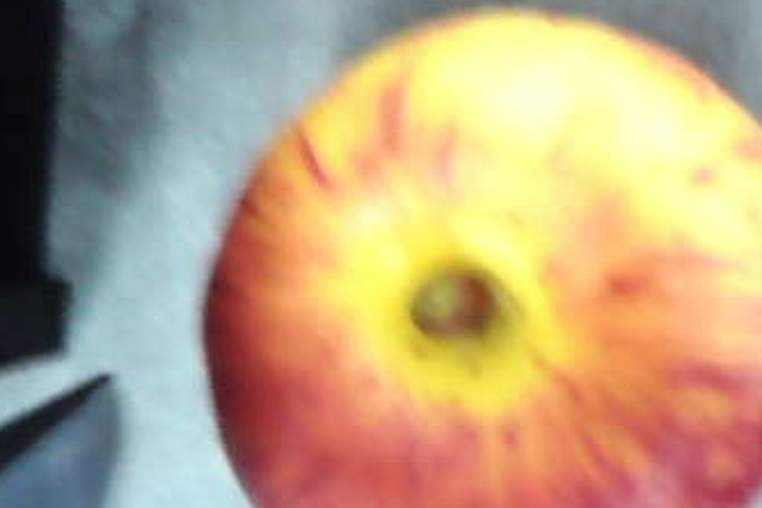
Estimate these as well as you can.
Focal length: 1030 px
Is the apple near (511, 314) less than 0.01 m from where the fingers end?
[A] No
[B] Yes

A

